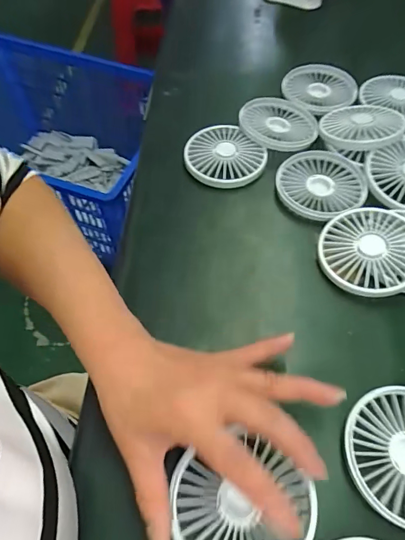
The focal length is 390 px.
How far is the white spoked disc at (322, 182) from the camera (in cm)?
41.4
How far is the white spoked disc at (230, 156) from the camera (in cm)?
43.4
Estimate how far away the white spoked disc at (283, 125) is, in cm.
46.1
